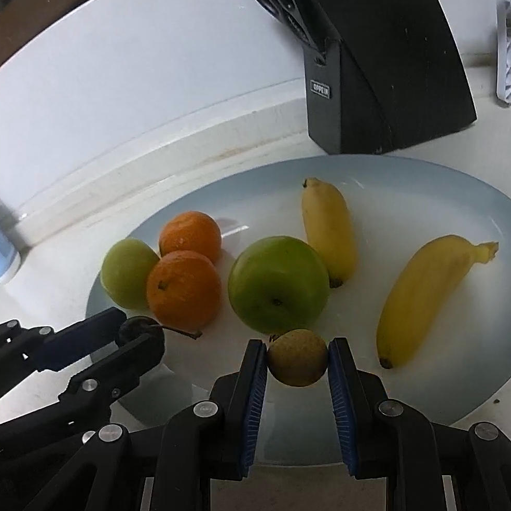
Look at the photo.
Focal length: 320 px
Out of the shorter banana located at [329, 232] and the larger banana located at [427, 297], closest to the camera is the larger banana.
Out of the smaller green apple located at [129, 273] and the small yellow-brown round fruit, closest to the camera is the small yellow-brown round fruit.
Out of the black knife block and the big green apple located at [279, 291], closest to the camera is the big green apple.
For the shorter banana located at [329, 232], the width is 0.03 m.
